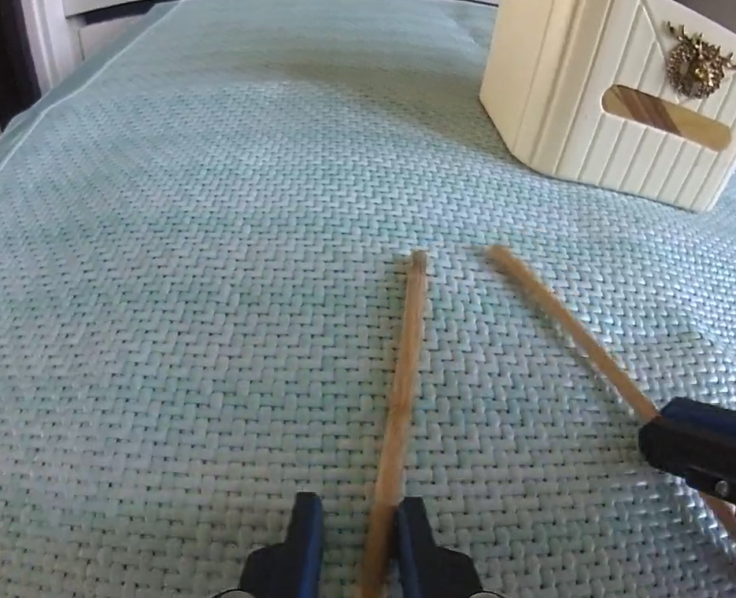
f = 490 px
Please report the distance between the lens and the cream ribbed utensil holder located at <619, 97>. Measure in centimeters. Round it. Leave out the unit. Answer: 22
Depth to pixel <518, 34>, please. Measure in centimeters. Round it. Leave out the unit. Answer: 25
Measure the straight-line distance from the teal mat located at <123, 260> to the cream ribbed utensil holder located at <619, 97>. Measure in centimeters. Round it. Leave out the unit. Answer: 26
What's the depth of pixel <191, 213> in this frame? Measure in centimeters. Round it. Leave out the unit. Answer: 21
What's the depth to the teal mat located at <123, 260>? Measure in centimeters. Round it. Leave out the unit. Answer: 18
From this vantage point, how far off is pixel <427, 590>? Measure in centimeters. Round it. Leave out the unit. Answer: 8
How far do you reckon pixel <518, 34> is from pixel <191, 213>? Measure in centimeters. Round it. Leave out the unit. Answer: 21
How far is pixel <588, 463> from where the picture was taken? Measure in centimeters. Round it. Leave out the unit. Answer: 14
